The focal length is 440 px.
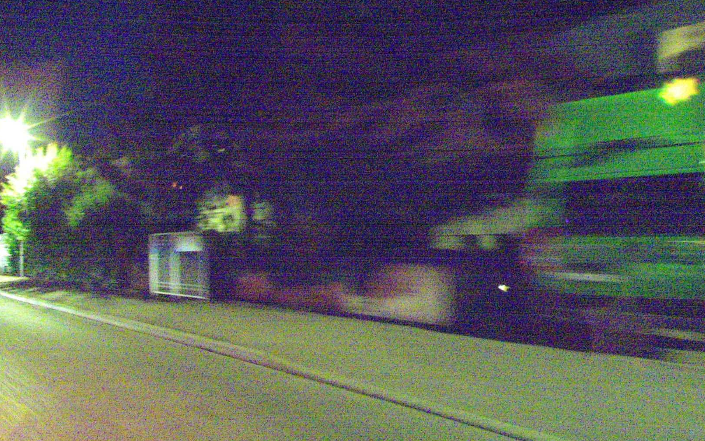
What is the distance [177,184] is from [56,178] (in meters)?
8.78

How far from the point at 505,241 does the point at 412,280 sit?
19.5 ft

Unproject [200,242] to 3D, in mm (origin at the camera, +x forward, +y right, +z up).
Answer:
(9663, -3445, -496)

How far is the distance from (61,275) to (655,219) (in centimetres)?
1741

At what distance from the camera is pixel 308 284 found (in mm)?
8586

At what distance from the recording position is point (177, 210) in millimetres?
13150

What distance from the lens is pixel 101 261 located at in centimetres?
1271

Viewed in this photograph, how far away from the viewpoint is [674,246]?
504cm

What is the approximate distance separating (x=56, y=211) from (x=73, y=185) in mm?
1726

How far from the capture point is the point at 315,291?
8528 mm

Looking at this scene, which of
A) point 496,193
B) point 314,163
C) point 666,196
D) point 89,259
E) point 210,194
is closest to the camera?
point 666,196

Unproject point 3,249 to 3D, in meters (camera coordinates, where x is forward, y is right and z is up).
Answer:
(20.68, -17.38, -1.41)

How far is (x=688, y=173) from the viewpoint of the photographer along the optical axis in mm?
5128

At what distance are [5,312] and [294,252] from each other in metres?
6.94

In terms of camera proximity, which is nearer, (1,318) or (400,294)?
(400,294)

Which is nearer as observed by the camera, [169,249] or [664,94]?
[664,94]

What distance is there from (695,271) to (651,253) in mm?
434

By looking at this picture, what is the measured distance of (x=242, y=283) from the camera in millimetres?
10006

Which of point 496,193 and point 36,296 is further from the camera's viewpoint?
point 36,296

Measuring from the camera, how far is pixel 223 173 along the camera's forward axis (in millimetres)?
11449

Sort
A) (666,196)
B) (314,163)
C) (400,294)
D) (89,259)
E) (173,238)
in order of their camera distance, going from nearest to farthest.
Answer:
(666,196)
(400,294)
(314,163)
(173,238)
(89,259)

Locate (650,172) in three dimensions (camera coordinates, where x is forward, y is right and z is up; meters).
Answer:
(5.20, 3.40, 0.54)

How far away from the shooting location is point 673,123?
5220 millimetres
